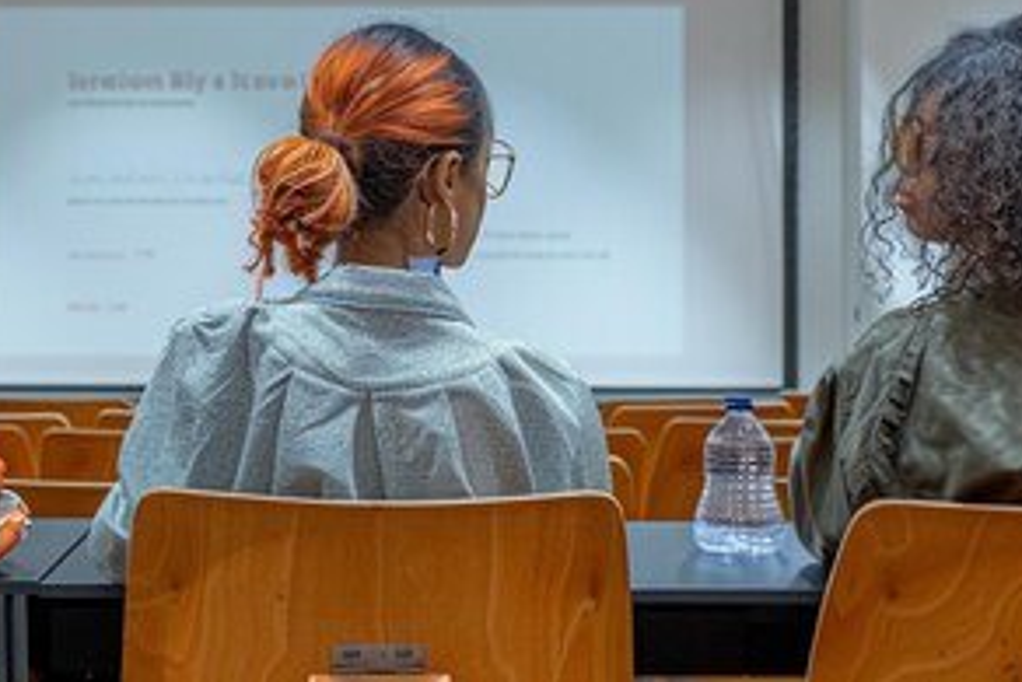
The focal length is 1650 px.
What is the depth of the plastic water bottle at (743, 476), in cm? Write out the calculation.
Edges: (738, 395), (738, 556)
Actual span ≈ 16.1 cm
Span in pixels = 556 - 395 = 161 px
Depth = focal length × actual span / span in pixels = 1650 × 16.1 / 161 = 165.0 cm
